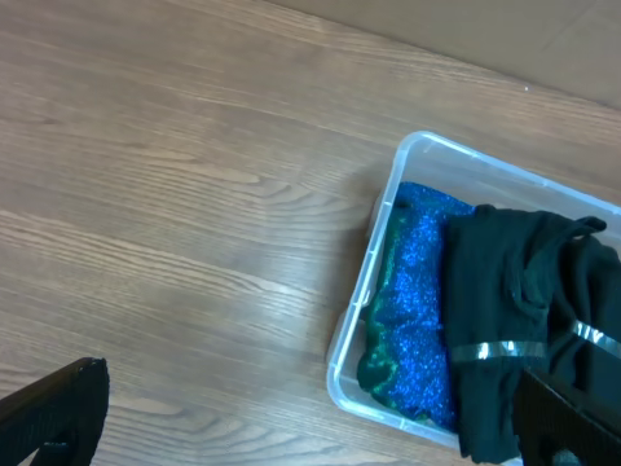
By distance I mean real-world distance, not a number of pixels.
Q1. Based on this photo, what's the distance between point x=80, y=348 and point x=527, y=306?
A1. Somewhere around 46.2 centimetres.

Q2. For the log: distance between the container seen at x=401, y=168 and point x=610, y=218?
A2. About 23.3 centimetres.

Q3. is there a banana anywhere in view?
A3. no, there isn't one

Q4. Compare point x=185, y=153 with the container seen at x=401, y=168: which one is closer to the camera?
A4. That's the container seen at x=401, y=168.

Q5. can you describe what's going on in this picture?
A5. a clear plastic bin sits on a brown wood-grain surface, holding a shiny blue and green sparkly item next to some dark fabric with silvery bands. the dark tips of a gripper poke in at the bottom corners. the left side of the surface is mostly empty.

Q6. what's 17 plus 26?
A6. 43

